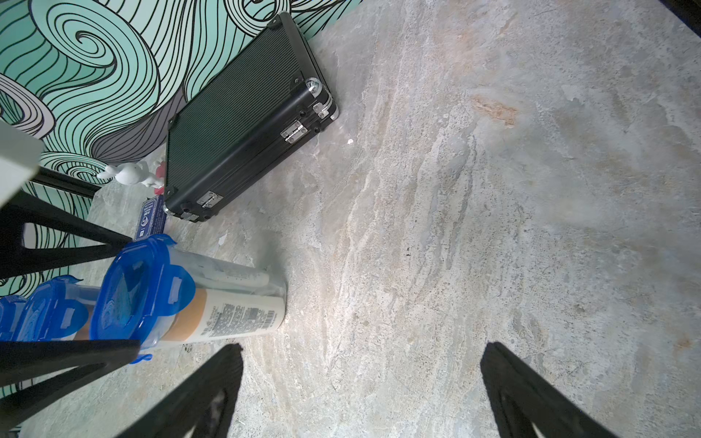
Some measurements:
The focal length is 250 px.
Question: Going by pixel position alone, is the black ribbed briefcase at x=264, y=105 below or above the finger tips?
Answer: In the frame, the black ribbed briefcase at x=264, y=105 is above the finger tips.

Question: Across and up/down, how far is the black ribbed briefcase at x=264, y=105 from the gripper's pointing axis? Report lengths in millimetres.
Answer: Go 132 millimetres left and 64 millimetres up.

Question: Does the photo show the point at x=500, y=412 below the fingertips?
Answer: Yes.

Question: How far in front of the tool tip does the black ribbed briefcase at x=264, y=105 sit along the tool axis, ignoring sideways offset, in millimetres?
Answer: 307 millimetres along the approach axis.

